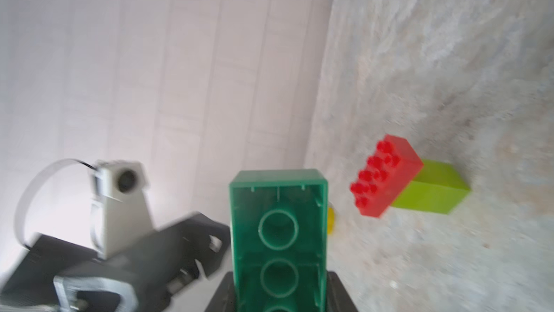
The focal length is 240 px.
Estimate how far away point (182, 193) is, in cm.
71.1
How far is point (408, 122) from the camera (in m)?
0.287
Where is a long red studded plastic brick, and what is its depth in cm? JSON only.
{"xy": [393, 165], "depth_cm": 18.0}
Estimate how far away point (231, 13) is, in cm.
66.4
